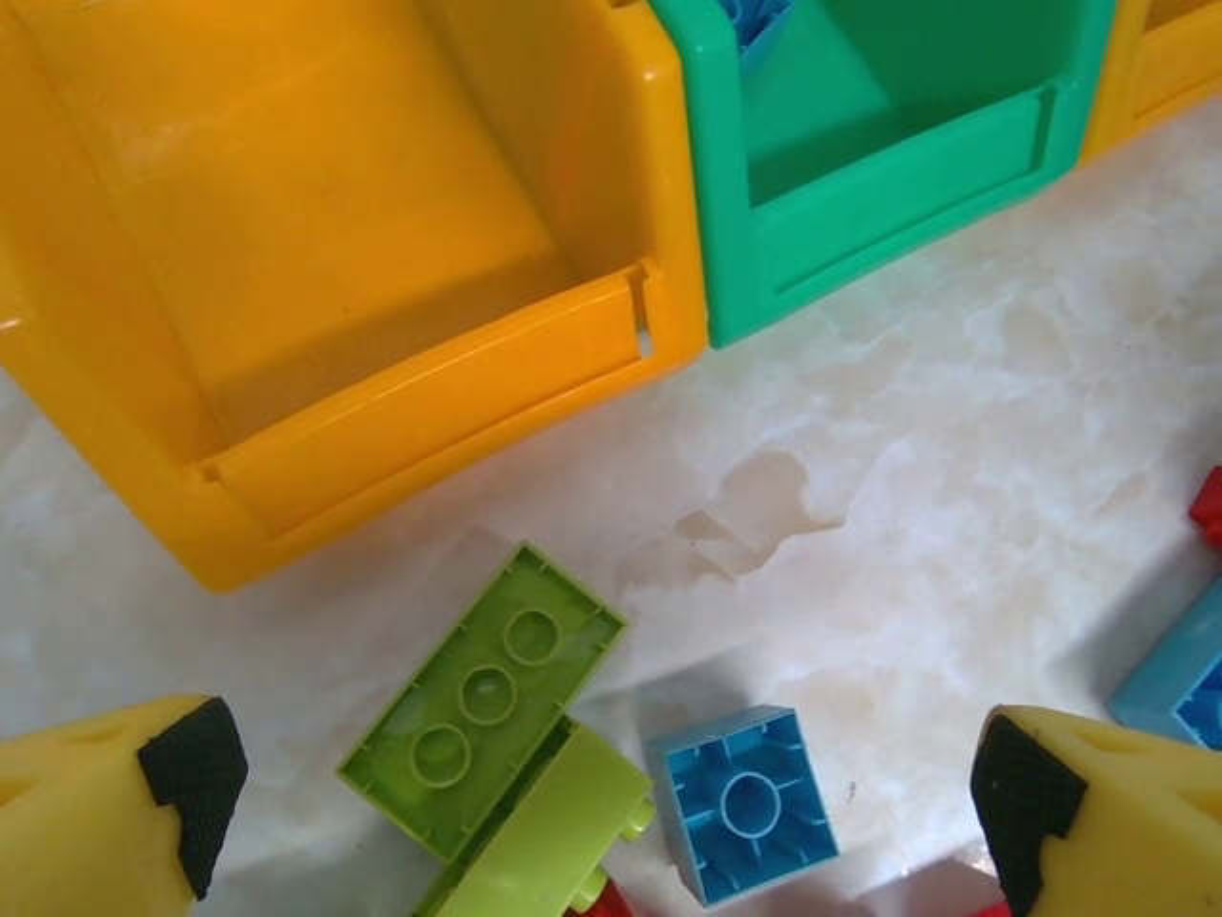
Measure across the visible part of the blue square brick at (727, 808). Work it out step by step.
True span ≈ 3.4 cm
Edges: (668, 828), (815, 780)
Apparent span = √((815 − 668)² + (828 − 780)²) = 155 px
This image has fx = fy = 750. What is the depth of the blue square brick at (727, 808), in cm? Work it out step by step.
Distance = focal length × true span / apparent span = 750 × 3.4 / 155 = 16.5 cm
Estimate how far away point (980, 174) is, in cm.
19.2
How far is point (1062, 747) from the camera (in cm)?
7.8
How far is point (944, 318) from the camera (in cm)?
22.3
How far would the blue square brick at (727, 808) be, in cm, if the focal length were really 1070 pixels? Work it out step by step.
Distance = focal length × true span / apparent span = 1070 × 3.4 / 155 = 23.5 cm
